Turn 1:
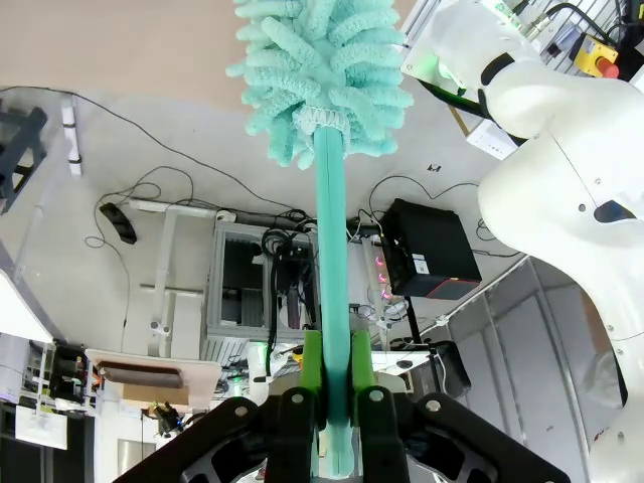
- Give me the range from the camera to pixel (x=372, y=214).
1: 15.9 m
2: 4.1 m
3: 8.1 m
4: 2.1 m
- 4: 2.1 m
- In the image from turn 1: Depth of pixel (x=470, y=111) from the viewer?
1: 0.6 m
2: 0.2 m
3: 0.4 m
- 1: 0.6 m
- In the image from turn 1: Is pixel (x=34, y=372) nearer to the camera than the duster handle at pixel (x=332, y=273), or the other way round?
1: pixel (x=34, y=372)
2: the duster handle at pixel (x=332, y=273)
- 2: the duster handle at pixel (x=332, y=273)
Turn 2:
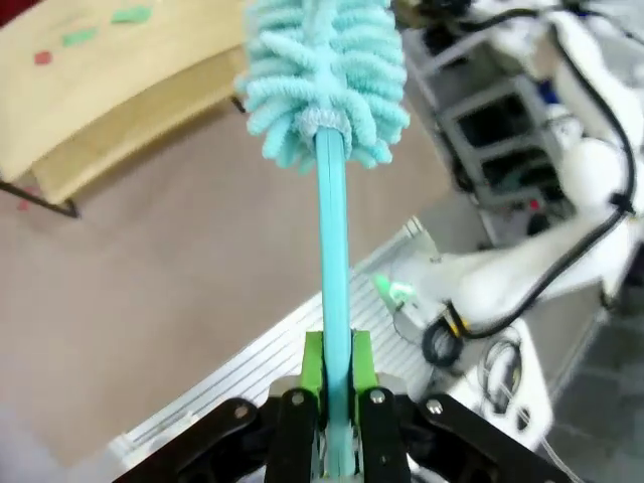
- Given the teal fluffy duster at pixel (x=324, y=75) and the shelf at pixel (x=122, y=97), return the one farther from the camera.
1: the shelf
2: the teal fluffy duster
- 1: the shelf
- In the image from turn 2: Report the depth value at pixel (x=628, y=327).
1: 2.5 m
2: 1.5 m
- 1: 2.5 m
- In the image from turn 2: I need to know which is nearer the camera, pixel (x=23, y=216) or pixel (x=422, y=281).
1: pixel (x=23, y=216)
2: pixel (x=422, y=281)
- 1: pixel (x=23, y=216)
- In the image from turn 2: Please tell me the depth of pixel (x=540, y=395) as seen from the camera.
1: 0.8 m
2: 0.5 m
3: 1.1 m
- 3: 1.1 m
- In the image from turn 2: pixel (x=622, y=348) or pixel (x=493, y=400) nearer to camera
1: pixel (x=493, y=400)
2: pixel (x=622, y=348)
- 1: pixel (x=493, y=400)
